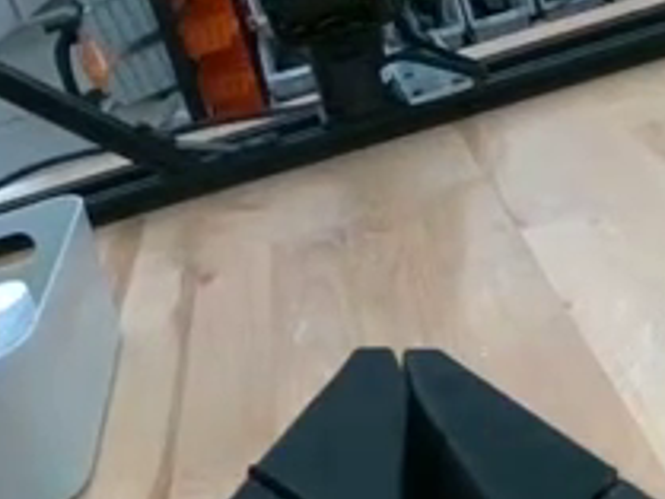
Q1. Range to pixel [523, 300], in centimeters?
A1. 50.4

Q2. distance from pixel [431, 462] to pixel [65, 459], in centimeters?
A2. 40.0

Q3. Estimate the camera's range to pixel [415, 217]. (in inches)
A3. 24.9

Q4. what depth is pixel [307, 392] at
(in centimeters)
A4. 48.5

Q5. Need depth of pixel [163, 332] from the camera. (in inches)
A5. 23.2

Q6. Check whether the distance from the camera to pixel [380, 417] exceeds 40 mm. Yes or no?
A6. yes

